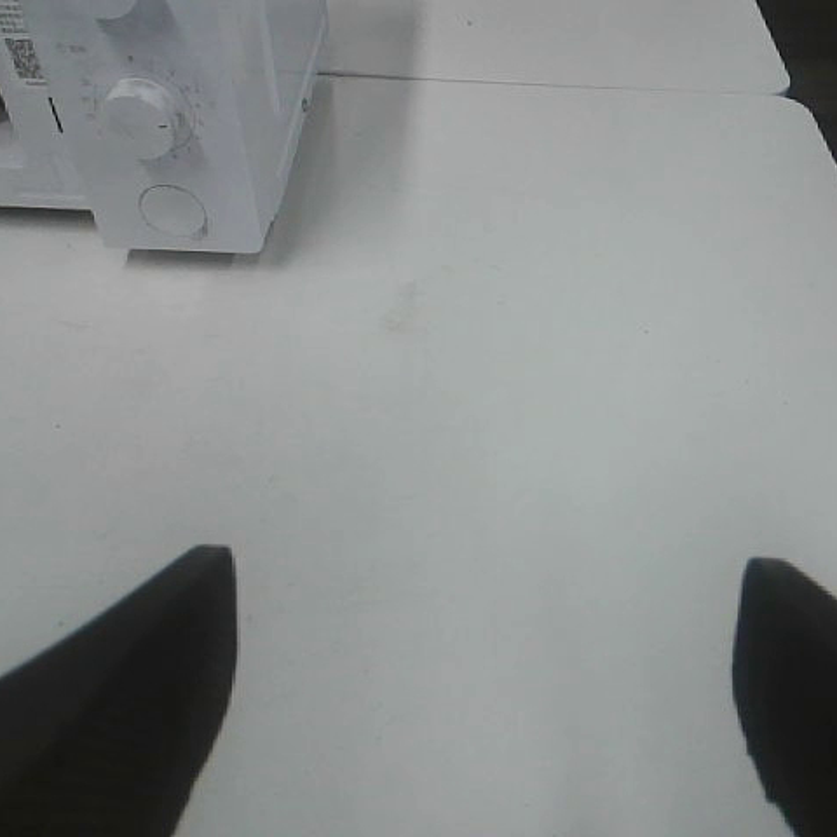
1. If the round button located at (173, 210) were nudged away from the picture's centre line, which way would it travel, left or right?
left
2. If the robot turned its wrist camera as little as possible so that the microwave located at (150, 114) just slipped out of view, would it turn right or left?
right
